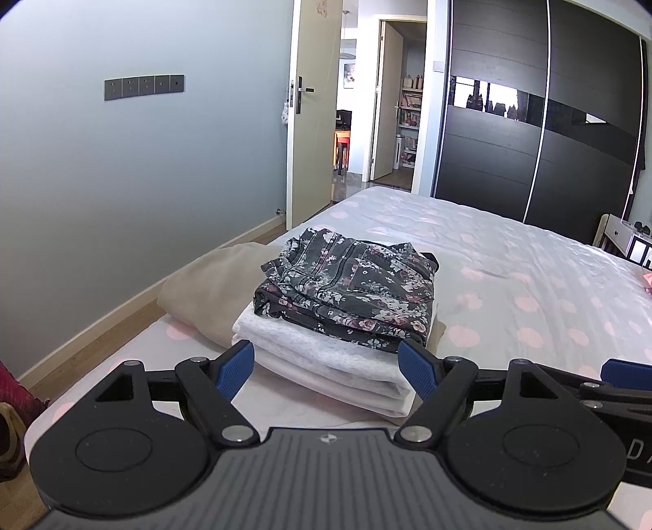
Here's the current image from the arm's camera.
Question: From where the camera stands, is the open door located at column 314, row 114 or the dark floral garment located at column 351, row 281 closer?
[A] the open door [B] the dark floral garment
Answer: [B] the dark floral garment

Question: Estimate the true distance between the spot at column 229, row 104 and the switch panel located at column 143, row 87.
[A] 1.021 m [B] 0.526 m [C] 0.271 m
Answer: [B] 0.526 m

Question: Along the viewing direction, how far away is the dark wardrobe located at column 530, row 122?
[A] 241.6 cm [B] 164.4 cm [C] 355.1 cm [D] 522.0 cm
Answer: [B] 164.4 cm

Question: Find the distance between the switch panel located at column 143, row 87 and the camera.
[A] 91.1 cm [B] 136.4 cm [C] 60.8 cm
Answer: [A] 91.1 cm

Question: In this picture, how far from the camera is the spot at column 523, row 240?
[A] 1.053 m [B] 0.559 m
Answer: [A] 1.053 m

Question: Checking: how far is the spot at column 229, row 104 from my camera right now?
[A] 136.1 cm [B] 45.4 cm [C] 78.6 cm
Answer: [A] 136.1 cm

